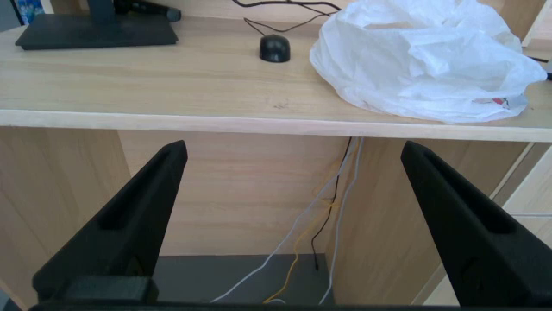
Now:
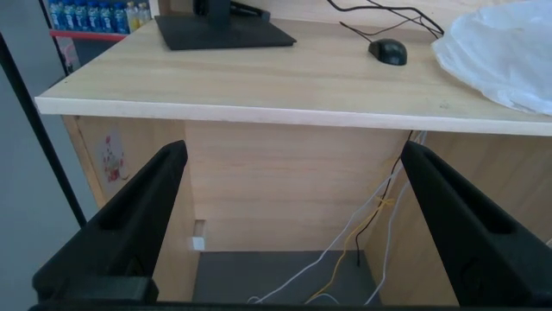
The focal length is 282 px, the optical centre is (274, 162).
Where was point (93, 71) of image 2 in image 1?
out of view
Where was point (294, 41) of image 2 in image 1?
[176, 38]
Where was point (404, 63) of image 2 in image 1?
[286, 60]
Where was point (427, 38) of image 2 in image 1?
hidden
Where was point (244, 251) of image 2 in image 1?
[198, 254]
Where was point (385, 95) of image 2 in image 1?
[221, 95]
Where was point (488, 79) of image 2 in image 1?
[341, 76]
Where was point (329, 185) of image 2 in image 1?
[275, 187]
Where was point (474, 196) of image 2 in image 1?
on the gripper
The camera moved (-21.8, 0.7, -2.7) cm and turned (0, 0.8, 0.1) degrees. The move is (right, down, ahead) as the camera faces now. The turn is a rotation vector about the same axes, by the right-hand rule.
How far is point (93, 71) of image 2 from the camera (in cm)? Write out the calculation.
In image 1: out of view, so can't triangulate
Depth by eye ≈ 35.5 cm
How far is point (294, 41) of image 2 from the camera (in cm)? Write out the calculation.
In image 1: (176, 38)
Lens distortion: small
With the camera's turn undone = (176, 38) rotated by (0, -0.8, -0.1) degrees = (171, 38)
Disparity in x = 171 - 294 = -123 px
Pixels from centre = 171 - 274 = -103 px
Depth = (focal length * move right - pixels from centre * move ahead) / disparity = (282 * (-21.8) - (-103) * (-2.7)) / (-123) = (-6147.6 - 278.1) / (-123) = -6425.7 / (-123) = 52.2 cm
